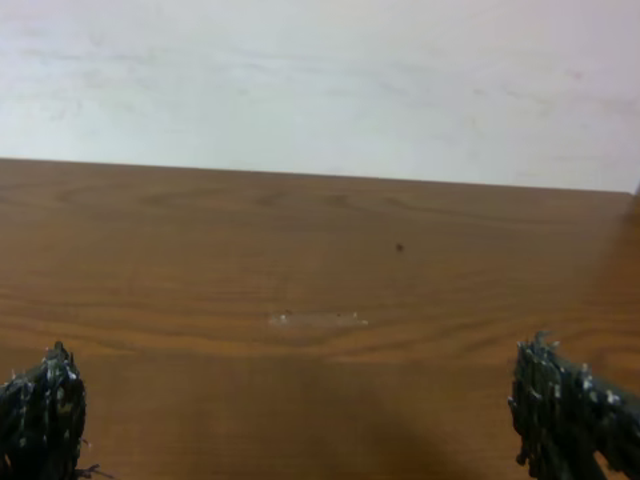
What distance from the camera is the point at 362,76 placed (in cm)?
55.7

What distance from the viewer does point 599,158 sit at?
2.144ft

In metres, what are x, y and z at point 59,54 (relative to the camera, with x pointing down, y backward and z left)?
(-0.229, -0.504, 0.320)

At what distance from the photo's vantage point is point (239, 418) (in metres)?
0.275

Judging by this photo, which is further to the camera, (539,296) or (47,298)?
(539,296)

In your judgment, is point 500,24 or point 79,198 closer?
point 79,198

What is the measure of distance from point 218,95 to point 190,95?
3.6 cm

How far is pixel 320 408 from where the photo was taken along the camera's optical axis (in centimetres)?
28.8

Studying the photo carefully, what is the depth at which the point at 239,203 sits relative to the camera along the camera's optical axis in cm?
52.2

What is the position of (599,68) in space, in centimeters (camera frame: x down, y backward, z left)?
(-22.3, -58.4, -36.2)

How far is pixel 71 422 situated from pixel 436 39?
0.573 meters

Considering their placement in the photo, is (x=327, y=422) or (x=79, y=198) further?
(x=79, y=198)

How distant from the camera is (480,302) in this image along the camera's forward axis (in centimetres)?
40.7

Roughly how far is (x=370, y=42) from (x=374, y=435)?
45.2cm

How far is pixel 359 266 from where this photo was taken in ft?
1.429

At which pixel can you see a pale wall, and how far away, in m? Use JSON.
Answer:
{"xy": [268, 80], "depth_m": 0.548}

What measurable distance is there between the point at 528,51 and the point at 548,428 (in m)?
0.596

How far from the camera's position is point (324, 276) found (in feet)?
1.357
